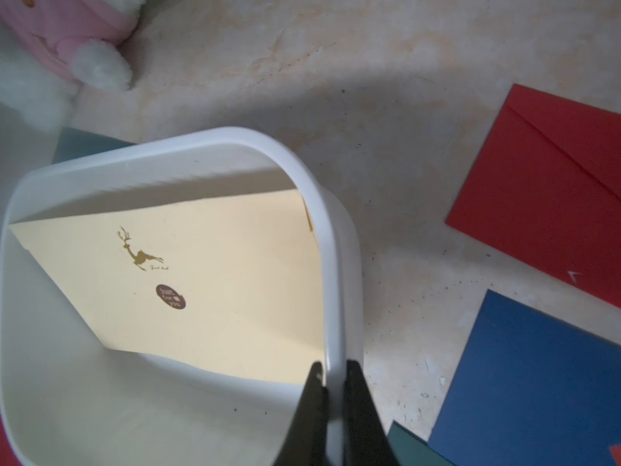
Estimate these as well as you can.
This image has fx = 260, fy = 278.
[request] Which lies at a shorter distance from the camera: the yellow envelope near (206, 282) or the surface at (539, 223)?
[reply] the yellow envelope near (206, 282)
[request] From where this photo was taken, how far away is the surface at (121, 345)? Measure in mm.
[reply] 199 millimetres
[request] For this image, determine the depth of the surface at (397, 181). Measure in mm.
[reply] 207 millimetres
